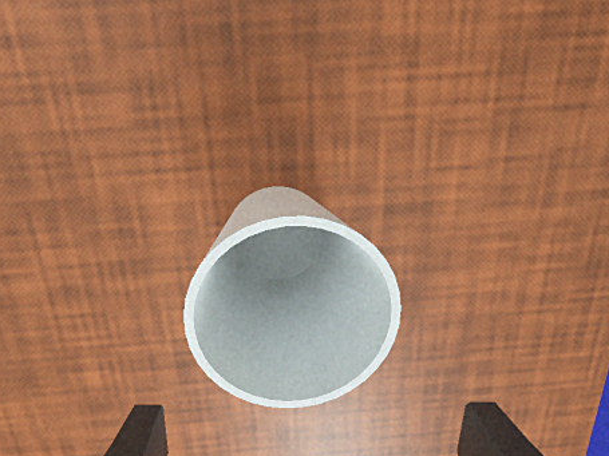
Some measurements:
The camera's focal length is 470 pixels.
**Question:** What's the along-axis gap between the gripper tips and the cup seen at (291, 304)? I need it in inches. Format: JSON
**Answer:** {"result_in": 4}

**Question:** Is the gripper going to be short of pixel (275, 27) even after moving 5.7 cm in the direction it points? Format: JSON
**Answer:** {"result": true}

